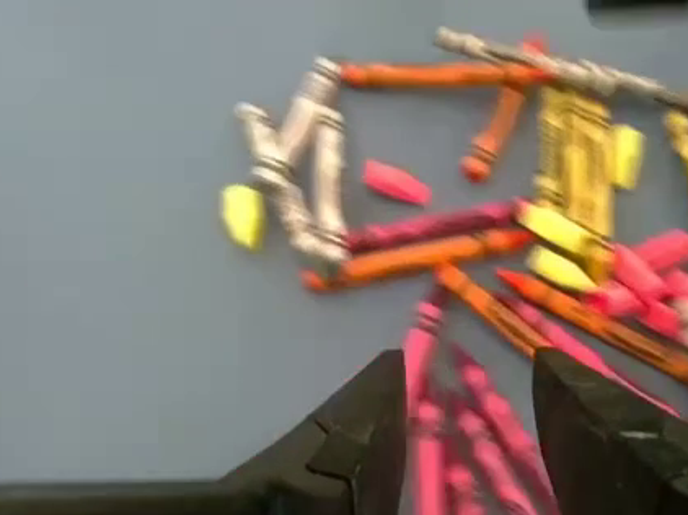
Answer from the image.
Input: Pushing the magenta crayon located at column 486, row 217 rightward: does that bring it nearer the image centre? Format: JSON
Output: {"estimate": "no"}
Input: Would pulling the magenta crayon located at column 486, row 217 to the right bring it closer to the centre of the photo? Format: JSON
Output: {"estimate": "no"}
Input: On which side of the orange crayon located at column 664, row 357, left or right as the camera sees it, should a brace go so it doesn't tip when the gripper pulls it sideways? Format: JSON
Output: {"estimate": "left"}
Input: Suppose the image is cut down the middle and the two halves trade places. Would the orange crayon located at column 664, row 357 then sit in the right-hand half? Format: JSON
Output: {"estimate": "no"}
